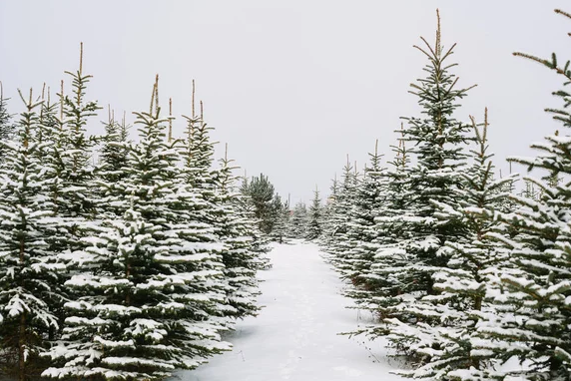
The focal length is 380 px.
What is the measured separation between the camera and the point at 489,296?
4.31m

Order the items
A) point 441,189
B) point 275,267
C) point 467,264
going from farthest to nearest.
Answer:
point 275,267 → point 441,189 → point 467,264

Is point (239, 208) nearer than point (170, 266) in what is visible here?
No

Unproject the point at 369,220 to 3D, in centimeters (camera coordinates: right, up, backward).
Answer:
(379, -137, -1710)

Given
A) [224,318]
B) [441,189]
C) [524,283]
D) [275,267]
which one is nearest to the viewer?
[524,283]

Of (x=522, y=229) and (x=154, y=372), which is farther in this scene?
(x=154, y=372)

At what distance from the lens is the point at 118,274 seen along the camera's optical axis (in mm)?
7747

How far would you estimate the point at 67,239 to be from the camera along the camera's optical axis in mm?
8321

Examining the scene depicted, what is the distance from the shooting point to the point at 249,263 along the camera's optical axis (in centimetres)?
1391

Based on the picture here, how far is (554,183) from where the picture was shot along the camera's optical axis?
725cm

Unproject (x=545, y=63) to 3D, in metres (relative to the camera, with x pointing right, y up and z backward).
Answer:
(2.94, 1.44, -4.29)

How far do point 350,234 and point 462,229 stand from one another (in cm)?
997

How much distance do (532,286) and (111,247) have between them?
7.07 metres

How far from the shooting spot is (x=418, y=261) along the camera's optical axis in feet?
30.2

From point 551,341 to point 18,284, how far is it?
9037mm

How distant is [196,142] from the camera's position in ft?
43.4

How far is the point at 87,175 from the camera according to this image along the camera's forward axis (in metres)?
10.2

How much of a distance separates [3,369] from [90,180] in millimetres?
4835

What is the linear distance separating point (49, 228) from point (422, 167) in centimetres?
830

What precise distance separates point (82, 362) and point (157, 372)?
1.61 metres

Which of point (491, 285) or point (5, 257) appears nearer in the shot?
point (491, 285)

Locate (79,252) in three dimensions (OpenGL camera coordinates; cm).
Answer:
(-417, -126, -776)

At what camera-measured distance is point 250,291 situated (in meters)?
12.9
